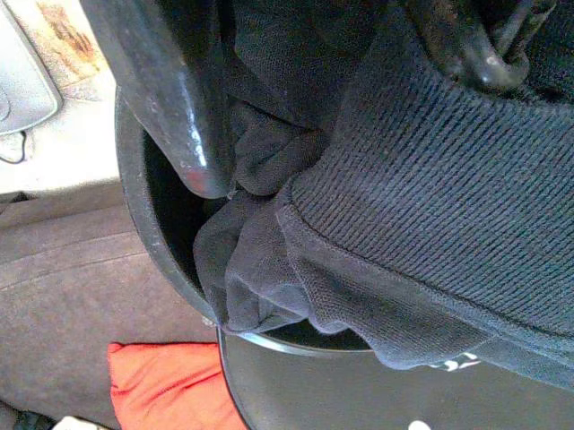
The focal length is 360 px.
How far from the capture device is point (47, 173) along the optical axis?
0.840 meters

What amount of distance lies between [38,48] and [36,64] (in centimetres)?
4.3

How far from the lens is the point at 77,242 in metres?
0.576

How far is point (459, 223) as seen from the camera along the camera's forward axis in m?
0.067

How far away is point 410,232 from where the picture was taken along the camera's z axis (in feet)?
0.231

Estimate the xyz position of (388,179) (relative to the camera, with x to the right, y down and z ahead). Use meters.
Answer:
(0.019, -0.007, 0.066)

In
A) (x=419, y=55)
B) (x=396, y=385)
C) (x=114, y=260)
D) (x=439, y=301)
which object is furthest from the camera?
(x=114, y=260)

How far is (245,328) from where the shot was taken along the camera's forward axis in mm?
182

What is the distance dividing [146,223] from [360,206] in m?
0.122

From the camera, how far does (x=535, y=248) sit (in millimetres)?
68

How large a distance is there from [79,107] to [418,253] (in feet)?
2.859

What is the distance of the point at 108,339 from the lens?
0.587 metres

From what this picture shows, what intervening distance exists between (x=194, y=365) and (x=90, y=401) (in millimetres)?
262

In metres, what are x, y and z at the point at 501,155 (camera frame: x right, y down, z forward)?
(0.036, -0.011, 0.060)

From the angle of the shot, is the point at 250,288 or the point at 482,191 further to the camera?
the point at 250,288

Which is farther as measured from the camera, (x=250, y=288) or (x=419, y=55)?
(x=250, y=288)

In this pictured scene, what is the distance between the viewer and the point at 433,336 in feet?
0.305
